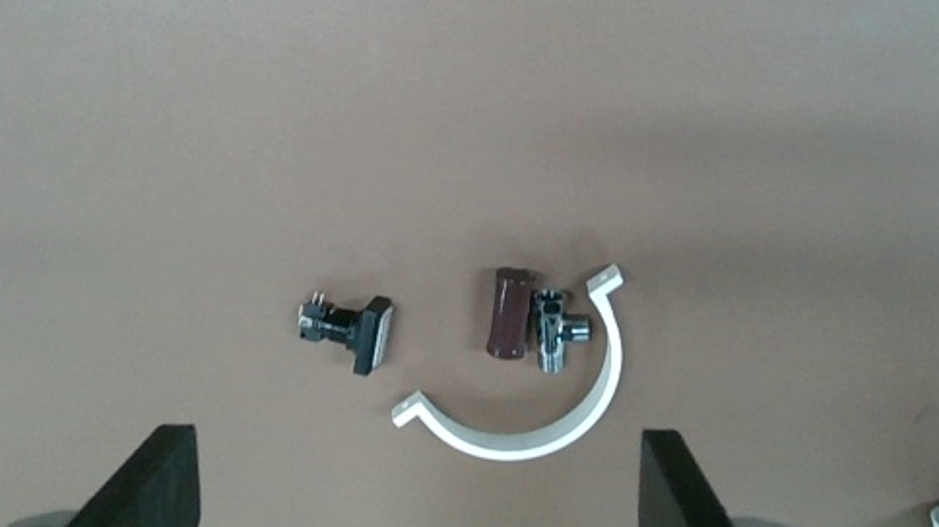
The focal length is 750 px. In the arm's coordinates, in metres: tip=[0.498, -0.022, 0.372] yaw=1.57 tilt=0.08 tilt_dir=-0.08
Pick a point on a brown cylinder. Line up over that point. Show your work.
Brown cylinder: pixel (513, 283)
Spot straight below the gripper: (454, 184)
Offset right in the picture ≈ 0.039 m
Offset up in the picture ≈ -0.068 m
Picture right, in the arm's axes = (cos(yaw), sin(yaw)) = (cos(1.57), sin(1.57)) = (0.001, 1.000)
Picture up, in the arm's axes = (-sin(yaw), cos(yaw)) = (-1.000, 0.001)
Move = offset right × picture right + offset up × picture up = 0.039 × (0.001, 1.000) + (-0.068) × (-1.000, 0.001) = (0.068, 0.039) m
New position = tip + move = (0.498, -0.022) + (0.068, 0.039) = (0.566, 0.017) m
Length of the move = √(0.068² + 0.039²) = 0.078 m
Lined up before the move (within 0.02 m)? 0.078 ≥ 0.02, so no
